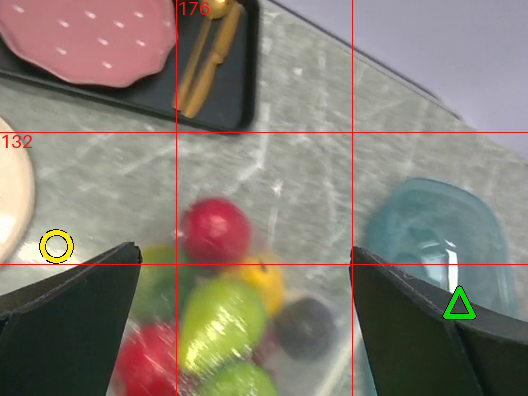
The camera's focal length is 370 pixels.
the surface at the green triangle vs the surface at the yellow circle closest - The surface at the green triangle.
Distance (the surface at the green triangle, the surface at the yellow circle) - 36.6 cm.
